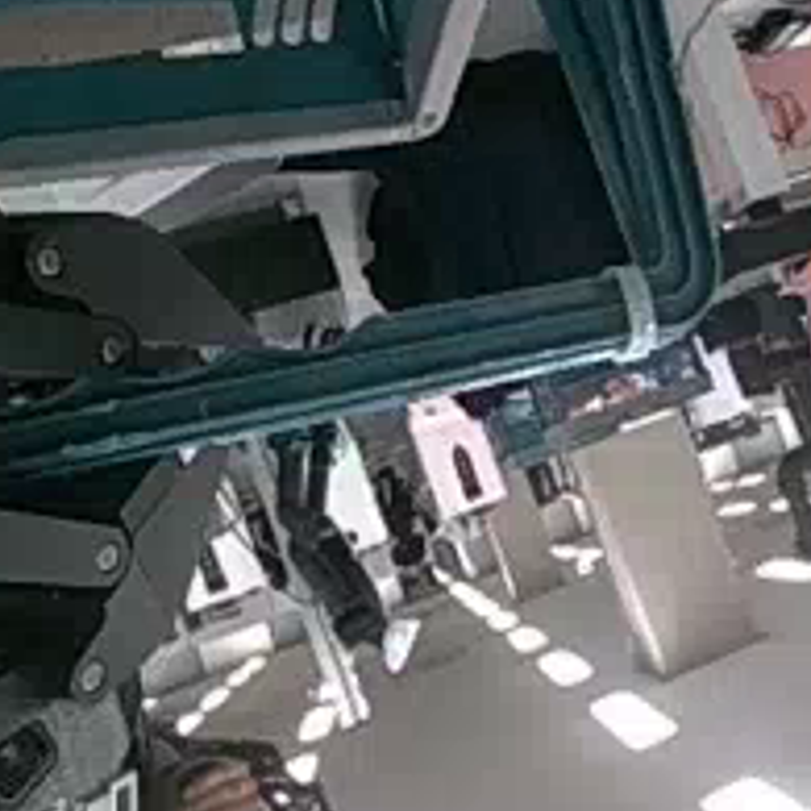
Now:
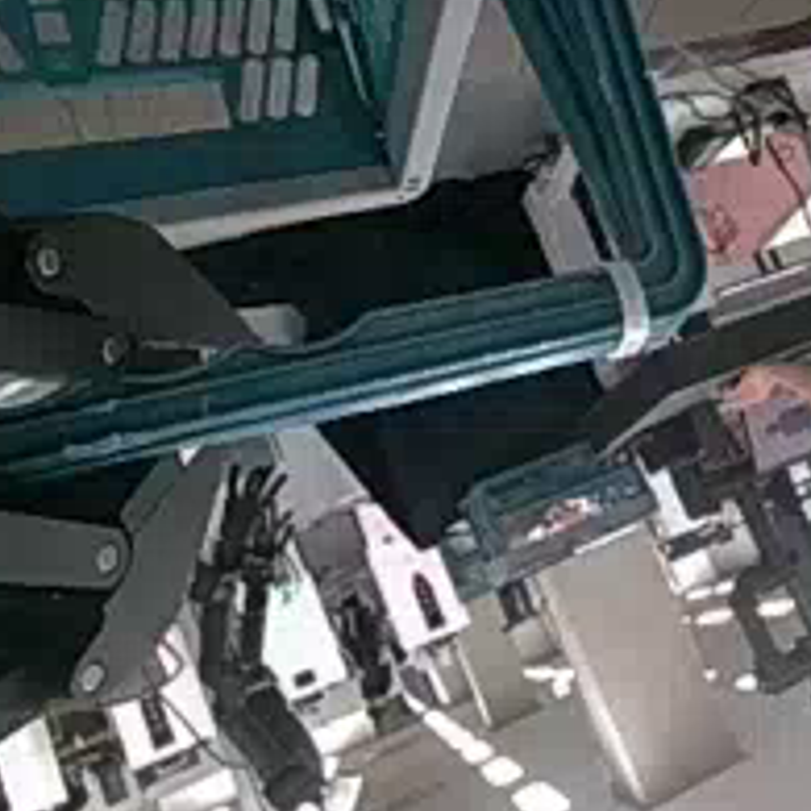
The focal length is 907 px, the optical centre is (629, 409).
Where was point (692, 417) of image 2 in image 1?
[754, 300]
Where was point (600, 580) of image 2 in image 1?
[629, 465]
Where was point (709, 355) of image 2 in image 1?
[776, 242]
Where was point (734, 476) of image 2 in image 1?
[791, 359]
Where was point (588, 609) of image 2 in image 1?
[621, 490]
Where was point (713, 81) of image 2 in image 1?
out of view
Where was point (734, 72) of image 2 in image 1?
out of view
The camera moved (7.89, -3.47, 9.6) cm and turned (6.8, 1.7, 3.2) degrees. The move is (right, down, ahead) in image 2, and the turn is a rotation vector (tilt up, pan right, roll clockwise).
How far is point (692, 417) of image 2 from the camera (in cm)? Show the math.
In image 1: (754, 300)
Lens distortion: small
Corrected for the turn = (754, 300) rotated by (-6.8, -1.7, -3.2) degrees = (723, 402)
Disparity in x = 723 − 692 = 31 px
Pixels from centre = 723 − 629 = 94 px
Depth = (focal length × move right − pixels from centre × move ahead) / disparity = (907 × 7.89 − 94 × 9.6) / 31 = (7156.23 − 902.4) / 31 = 6253.83 / 31 = 201.7 cm
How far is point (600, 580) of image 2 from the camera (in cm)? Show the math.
In image 1: (629, 465)
Lens distortion: small
Corrected for the turn = (629, 465) rotated by (-6.8, -1.7, -3.2) degrees = (608, 575)
Disparity in x = 608 − 600 = 8 px, too small to triangulate
Depth by eye ≈ 601.3 cm
